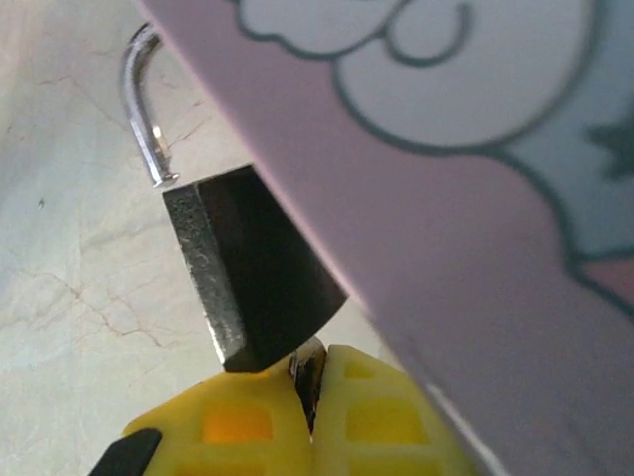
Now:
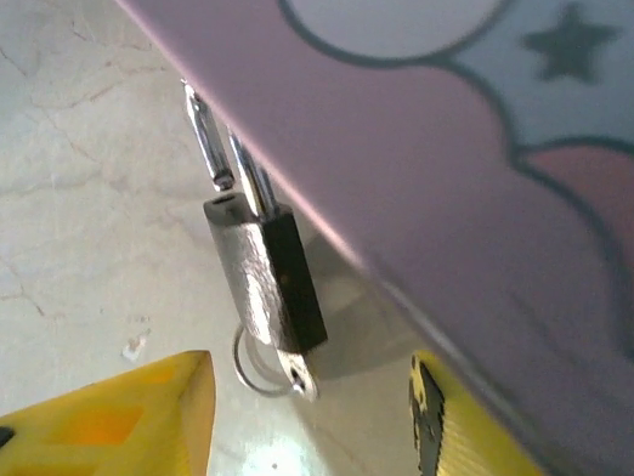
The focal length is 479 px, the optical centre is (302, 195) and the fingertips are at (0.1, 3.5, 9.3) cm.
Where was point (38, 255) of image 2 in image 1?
[150, 289]
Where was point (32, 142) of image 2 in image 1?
[136, 188]
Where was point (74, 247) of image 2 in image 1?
[182, 276]
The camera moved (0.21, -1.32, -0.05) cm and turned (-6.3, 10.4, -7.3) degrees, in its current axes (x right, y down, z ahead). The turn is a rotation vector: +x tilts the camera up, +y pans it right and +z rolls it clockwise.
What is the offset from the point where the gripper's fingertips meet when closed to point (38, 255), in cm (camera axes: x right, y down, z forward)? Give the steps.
Same point in image 1: (150, 289)
Lens distortion: small
Corrected for the turn = (150, 289) rotated by (6.3, -10.4, 7.3) degrees = (42, 214)
Shift in y = 214 - 255 = -41 px
Pixels from centre = 214 - 195 = 19 px
Depth = (focal length * move down - pixels from centre * move ahead) / shift = (479 * (-1.32) - 19 * (-0.05)) / (-41) = (-632.28 - (-0.95)) / (-41) = -631.33 / (-41) = 15.4 cm
Right of the camera = (x - centre x) * depth / focal length = (38 - 302) * 15.4 / 479 = -8.5 cm
Down from the camera = (y - centre y) * depth / focal length = (255 - 195) * 15.4 / 479 = 1.9 cm
From the fingertips = (right, down, depth) - fingertips = (-8.5, 1.9, 15.4) - (0.1, 3.5, 9.3) = (-8.6, -1.6, 6.1) cm
If I closed now, would that point be between the fingertips? no
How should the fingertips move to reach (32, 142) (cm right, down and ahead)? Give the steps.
Same point in image 1: (136, 188)
Lens distortion: small
Corrected for the turn = (136, 188) rotated by (6.3, -10.4, 7.3) degrees = (35, 103)
Shift in y = 103 - 142 = -39 px
Pixels from centre = 103 - 195 = -92 px
Depth = (focal length * move down - pixels from centre * move ahead) / shift = (479 * (-1.32) - (-92) * (-0.05)) / (-39) = (-632.28 - 4.6) / (-39) = -636.88 / (-39) = 16.3 cm
Right of the camera = (x - centre x) * depth / focal length = (32 - 302) * 16.3 / 479 = -9.2 cm
Down from the camera = (y - centre y) * depth / focal length = (142 - 195) * 16.3 / 479 = -1.8 cm
From the fingertips = (right, down, depth) - fingertips = (-9.2, -1.8, 16.3) - (0.1, 3.5, 9.3) = (-9.3, -5.3, 7.0) cm
If I closed now, would that point be between the fingertips? no
